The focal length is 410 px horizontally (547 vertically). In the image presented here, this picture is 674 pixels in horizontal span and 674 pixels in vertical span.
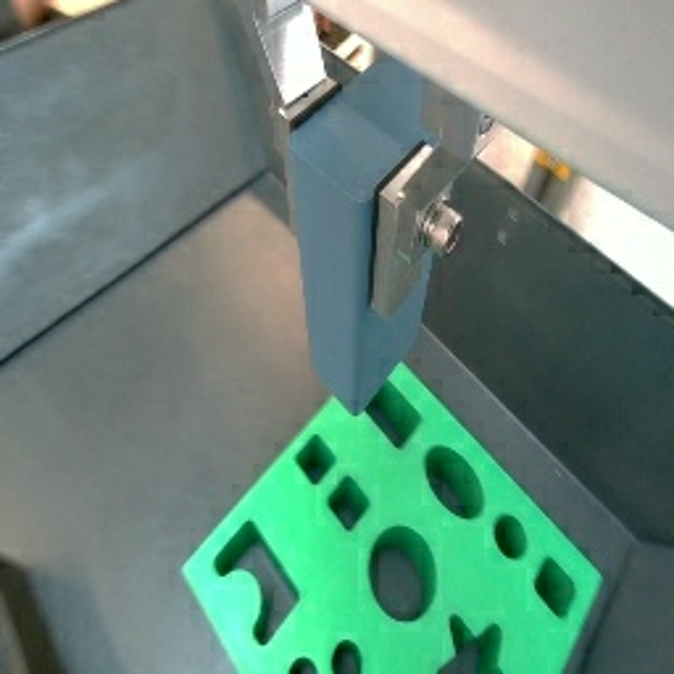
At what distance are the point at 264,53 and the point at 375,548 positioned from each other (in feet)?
1.002

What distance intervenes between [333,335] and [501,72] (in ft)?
0.344

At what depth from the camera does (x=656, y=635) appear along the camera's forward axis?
0.306m

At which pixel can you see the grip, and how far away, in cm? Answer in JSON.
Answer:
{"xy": [348, 161], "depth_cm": 11.7}

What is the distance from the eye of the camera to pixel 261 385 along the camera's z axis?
0.433 m

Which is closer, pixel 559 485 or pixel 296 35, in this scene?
pixel 296 35

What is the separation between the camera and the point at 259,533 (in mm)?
326

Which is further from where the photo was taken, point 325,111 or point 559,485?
point 559,485

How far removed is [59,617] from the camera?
333mm

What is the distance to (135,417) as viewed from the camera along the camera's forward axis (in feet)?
1.350

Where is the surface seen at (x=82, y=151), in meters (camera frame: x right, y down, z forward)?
(-0.259, -0.146, 0.427)

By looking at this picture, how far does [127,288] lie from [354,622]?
375 mm

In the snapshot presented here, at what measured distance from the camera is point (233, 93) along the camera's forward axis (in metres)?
0.520

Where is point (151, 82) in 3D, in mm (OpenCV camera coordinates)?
(-197, -211, 451)

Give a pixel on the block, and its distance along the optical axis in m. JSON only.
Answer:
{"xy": [338, 267], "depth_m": 0.135}

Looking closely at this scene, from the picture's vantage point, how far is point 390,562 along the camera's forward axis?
35.8 centimetres

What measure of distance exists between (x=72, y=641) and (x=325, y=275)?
339 mm

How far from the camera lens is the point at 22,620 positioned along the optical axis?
30.1 centimetres

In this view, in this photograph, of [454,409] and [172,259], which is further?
[172,259]

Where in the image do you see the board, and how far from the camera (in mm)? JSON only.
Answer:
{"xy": [338, 541], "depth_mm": 320}
